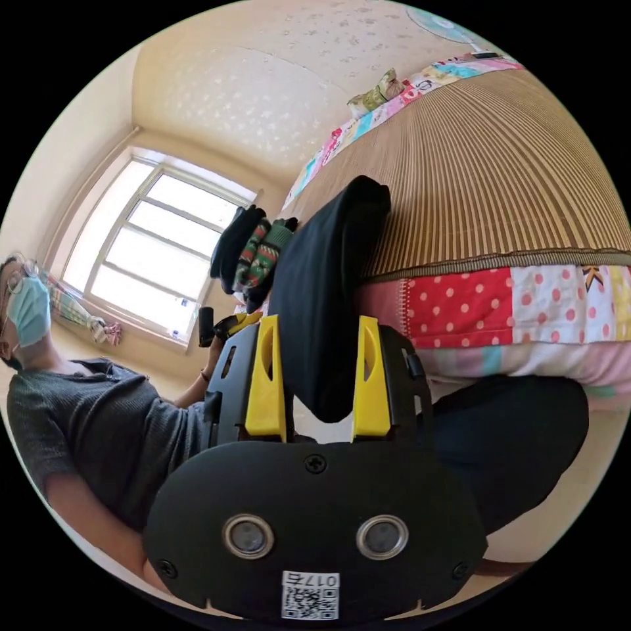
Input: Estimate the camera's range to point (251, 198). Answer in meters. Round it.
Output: 1.8 m
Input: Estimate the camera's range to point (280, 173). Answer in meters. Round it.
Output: 1.6 m
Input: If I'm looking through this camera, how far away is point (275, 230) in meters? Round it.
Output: 0.7 m
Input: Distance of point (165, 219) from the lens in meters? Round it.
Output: 1.4 m
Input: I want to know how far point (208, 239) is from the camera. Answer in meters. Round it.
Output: 1.7 m
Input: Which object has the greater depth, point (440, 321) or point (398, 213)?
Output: Point (398, 213)
